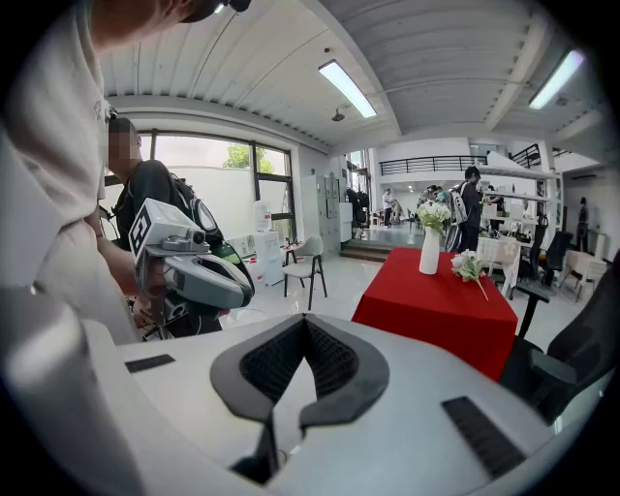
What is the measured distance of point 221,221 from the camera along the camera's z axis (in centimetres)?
233.0

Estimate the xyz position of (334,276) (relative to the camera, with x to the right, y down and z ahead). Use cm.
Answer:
(49.2, 58.8, 256.7)

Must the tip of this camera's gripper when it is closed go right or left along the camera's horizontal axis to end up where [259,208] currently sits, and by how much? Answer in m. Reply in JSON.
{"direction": "left", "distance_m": 0.710}

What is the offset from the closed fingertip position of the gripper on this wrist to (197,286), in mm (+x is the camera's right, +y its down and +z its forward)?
(-117, -5, 33)

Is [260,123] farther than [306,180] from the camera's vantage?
No

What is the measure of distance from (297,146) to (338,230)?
219.1 centimetres

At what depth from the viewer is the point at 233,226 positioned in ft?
8.26

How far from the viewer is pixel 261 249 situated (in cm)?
223.2

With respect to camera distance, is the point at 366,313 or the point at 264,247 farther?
the point at 264,247

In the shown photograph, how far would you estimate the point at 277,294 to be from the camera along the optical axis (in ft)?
6.92

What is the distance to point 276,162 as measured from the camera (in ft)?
9.72

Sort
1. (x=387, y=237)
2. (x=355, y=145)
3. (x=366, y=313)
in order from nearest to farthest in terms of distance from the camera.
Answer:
(x=366, y=313) < (x=355, y=145) < (x=387, y=237)

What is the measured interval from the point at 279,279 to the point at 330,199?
6.875 ft

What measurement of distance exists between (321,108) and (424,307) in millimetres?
2985

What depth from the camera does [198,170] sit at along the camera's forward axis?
6.164 ft

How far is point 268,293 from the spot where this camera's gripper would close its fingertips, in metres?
2.23

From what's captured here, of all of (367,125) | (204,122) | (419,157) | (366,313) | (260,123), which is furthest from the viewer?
(419,157)

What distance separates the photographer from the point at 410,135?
2.34 m

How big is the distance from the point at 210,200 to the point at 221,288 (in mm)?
2611

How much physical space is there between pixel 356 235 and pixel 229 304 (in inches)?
165.50

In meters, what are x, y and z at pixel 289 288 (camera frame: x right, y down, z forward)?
(-0.284, 0.699, 2.242)

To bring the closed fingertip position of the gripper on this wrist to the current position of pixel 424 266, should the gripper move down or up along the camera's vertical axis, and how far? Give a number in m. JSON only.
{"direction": "down", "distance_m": 0.064}

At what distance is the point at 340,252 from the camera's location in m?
3.67

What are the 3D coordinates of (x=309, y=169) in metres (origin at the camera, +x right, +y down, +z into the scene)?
(0.055, -1.792, 3.284)

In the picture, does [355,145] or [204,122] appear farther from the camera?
[355,145]

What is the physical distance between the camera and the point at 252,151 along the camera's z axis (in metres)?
2.42

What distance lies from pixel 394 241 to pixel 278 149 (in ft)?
11.76
